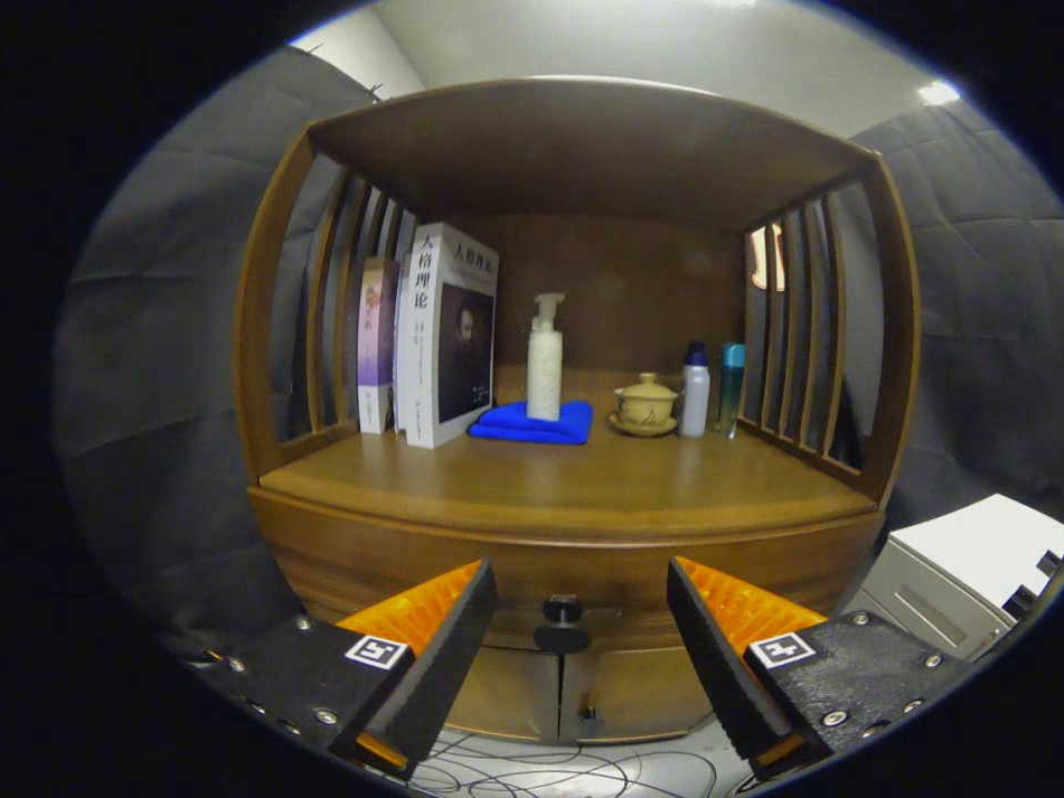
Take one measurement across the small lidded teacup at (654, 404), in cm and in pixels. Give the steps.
Actual span ≈ 7.0 cm
Edges: (618, 404), (674, 404)
Span in pixels = 674 − 618 = 56 px
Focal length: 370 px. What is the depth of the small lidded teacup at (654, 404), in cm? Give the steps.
Depth = focal length × actual span ÷ span in pixels = 370 × 7.0 ÷ 56 = 46.2 cm
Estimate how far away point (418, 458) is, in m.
0.33
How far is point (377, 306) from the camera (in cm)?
36.1
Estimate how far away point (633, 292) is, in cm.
53.3
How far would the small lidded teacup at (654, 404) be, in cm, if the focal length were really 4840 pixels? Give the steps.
Depth = focal length × actual span ÷ span in pixels = 4840 × 7.0 ÷ 56 = 605.0 cm
